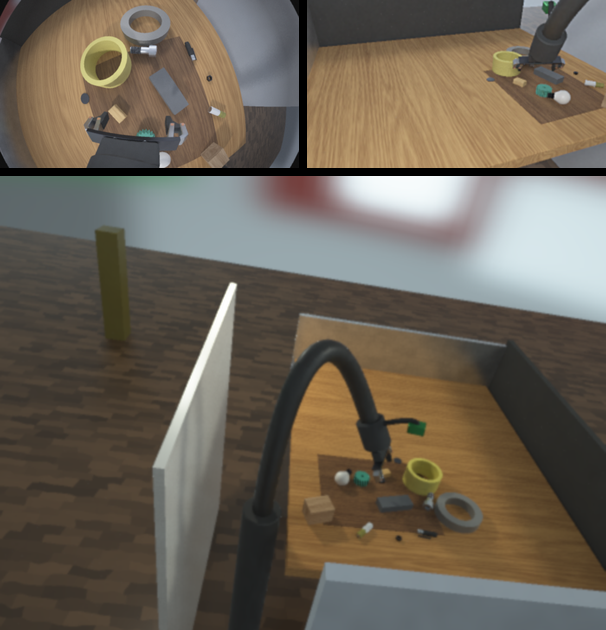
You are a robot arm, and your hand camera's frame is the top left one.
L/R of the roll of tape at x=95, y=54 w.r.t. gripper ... left
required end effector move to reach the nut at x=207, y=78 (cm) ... right 15.0 / up 3.7 / forward 8.2
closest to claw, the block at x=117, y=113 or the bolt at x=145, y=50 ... block
